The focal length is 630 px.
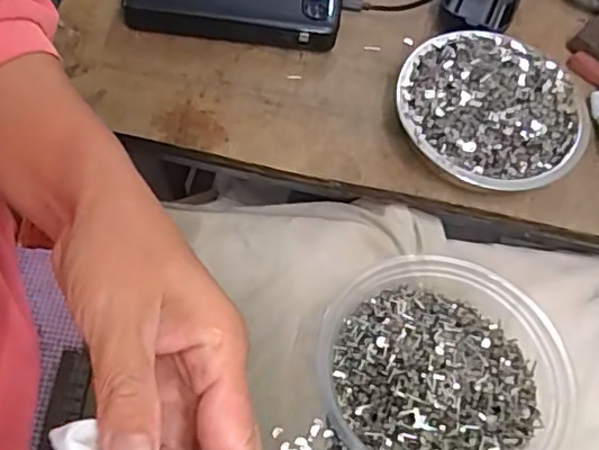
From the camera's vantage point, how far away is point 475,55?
436 millimetres

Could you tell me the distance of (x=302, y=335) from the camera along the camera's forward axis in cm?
39.5

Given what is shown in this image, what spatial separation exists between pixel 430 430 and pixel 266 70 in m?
0.26

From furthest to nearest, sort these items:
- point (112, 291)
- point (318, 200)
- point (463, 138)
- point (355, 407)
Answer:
point (318, 200), point (463, 138), point (355, 407), point (112, 291)

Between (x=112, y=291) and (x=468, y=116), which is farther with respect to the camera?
(x=468, y=116)

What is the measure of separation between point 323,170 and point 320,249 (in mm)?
54

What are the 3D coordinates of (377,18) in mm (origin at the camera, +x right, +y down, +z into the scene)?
(58, -158, 485)

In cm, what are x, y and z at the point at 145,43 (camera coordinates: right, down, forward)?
(-11.3, -13.3, 44.7)

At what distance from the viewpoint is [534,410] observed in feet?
1.19

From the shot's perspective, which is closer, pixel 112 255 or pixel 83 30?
pixel 112 255

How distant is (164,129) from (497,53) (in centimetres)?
23.1

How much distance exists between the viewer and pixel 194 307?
8.48 inches

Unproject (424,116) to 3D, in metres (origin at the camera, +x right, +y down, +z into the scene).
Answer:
(0.079, -0.070, 0.412)

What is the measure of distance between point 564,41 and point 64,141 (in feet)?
1.29

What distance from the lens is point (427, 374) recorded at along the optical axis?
35.1 centimetres

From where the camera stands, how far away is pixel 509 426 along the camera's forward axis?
0.36 metres

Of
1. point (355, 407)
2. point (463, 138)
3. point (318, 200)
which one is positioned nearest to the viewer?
point (355, 407)

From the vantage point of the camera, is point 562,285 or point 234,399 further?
point 562,285

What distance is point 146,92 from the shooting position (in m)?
0.43

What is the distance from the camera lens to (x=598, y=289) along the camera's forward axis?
1.478 ft

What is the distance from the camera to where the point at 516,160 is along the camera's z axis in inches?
16.49

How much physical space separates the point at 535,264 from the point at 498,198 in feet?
0.20

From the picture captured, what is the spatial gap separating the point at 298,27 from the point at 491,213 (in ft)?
0.60
